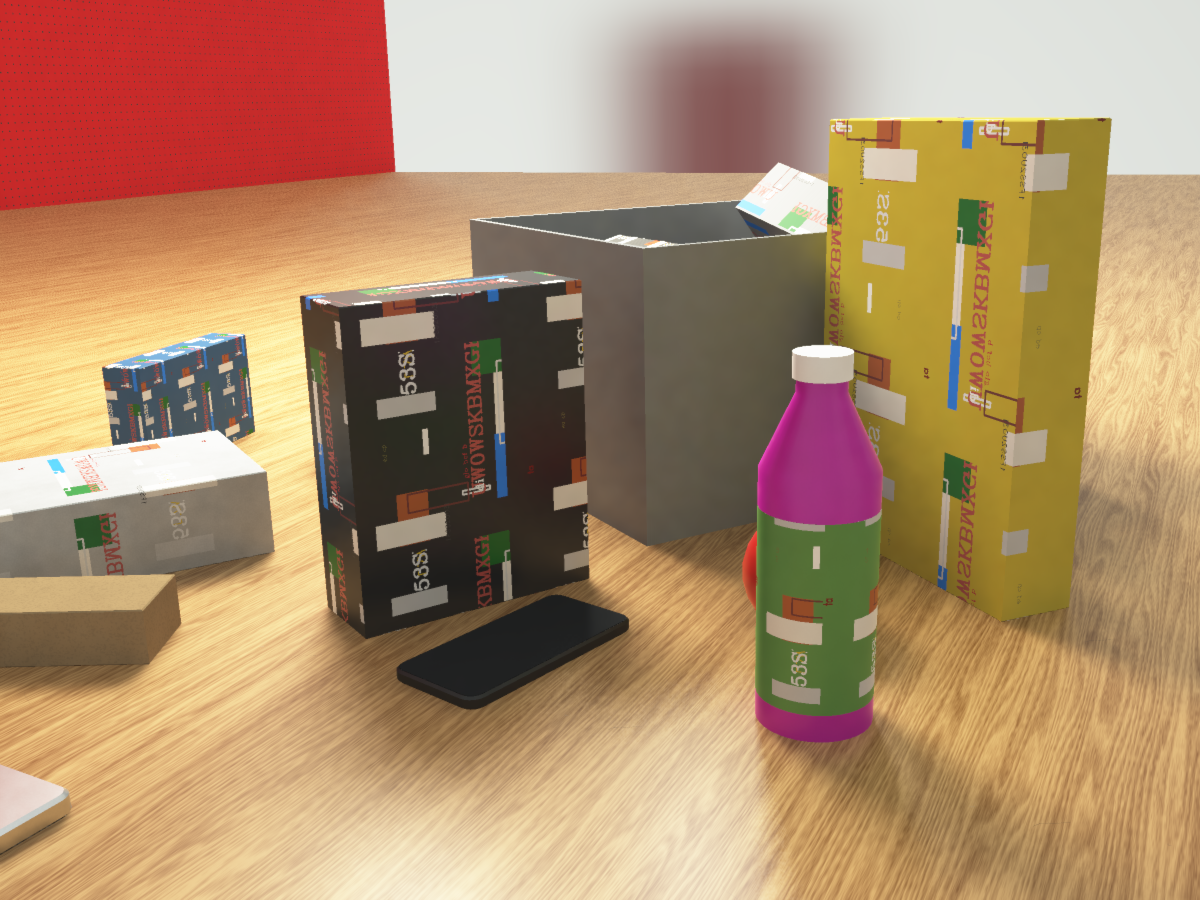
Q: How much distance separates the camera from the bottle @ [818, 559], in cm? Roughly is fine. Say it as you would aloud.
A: sixty centimetres
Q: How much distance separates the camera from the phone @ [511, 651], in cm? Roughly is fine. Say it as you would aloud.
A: seventy-two centimetres
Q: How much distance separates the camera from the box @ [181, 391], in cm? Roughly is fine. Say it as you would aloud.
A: one hundred fourteen centimetres
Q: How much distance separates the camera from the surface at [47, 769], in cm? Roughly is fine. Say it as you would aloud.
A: sixty-two centimetres
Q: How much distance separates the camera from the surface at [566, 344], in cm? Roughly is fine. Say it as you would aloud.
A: seventy-nine centimetres
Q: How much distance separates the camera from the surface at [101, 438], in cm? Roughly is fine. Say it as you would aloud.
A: one hundred twenty-five centimetres
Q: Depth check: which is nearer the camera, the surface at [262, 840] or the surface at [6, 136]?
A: the surface at [262, 840]
